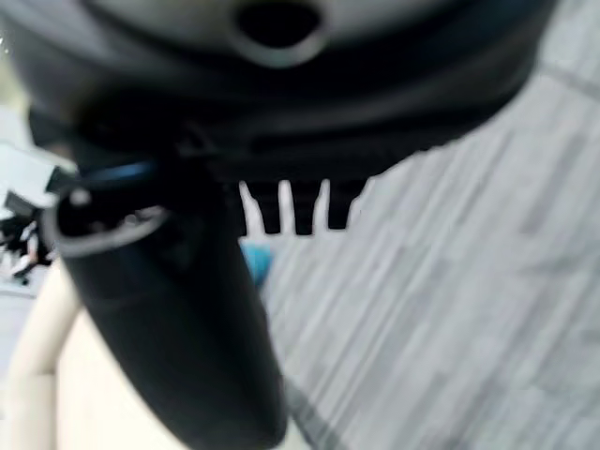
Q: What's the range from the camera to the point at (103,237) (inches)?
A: 1.9in
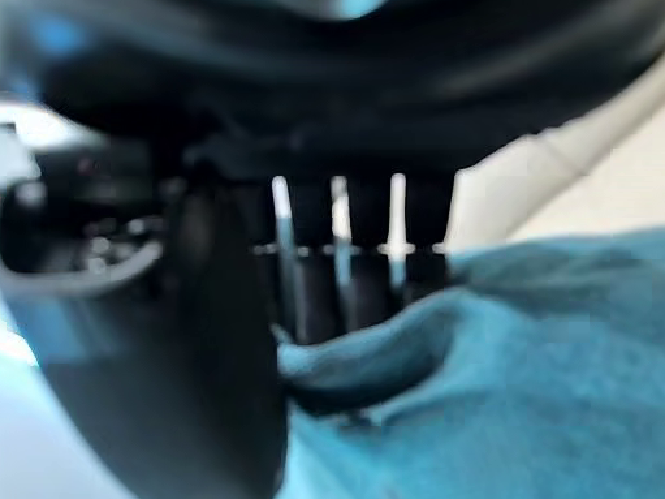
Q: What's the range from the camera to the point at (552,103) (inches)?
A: 2.4in
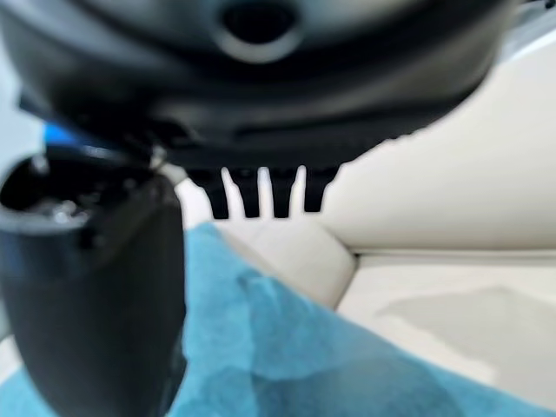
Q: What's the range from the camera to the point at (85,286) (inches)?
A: 2.0in
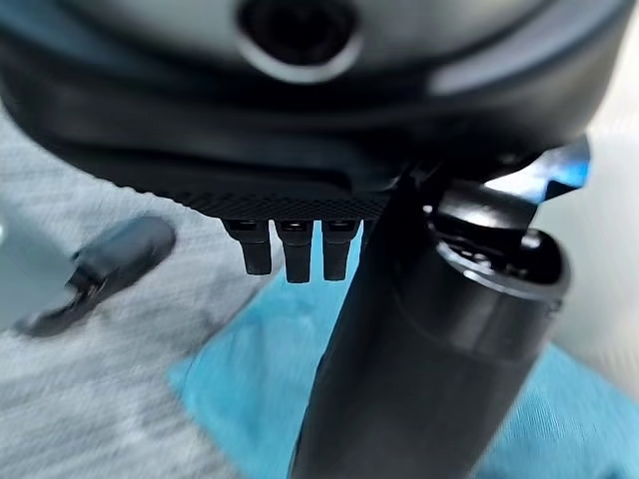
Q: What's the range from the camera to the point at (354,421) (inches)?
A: 2.7in
